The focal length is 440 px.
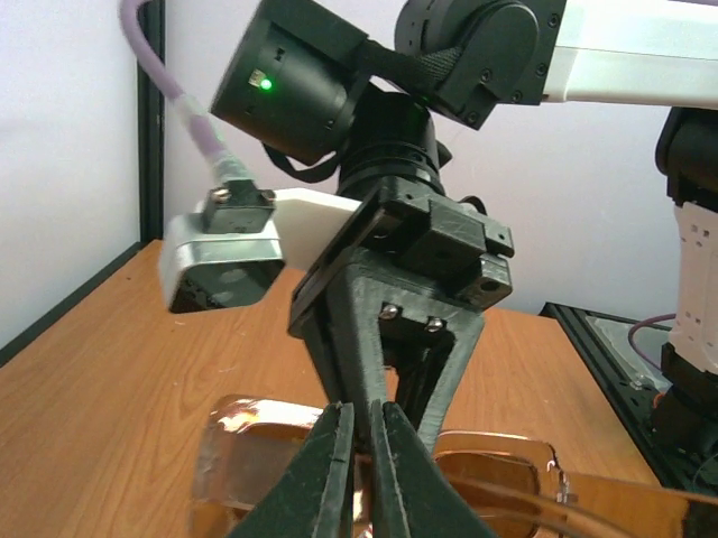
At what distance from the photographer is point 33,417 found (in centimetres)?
39.4

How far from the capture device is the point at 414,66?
0.210 metres

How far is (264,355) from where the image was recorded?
53.3cm

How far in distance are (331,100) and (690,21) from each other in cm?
20.7

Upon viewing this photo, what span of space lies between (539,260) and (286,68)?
0.681m

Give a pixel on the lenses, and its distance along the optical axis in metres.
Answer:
(252,460), 0.136 metres

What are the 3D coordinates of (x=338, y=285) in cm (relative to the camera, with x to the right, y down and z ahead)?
(-0.7, 0.6, 17.3)

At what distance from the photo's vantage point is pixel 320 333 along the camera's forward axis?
0.612 feet

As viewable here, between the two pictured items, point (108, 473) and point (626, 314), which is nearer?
point (108, 473)

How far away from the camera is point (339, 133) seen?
0.720 feet

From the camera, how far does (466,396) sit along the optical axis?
540 millimetres

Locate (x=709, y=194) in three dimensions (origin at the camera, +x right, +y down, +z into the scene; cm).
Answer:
(28.7, -6.2, 35.1)

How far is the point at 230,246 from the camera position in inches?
6.43

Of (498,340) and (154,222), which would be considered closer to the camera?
(498,340)

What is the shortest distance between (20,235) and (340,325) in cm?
48.6

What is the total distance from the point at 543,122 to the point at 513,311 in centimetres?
31.2

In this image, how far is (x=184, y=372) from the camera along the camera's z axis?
0.481 metres

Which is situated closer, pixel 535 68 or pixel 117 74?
pixel 535 68
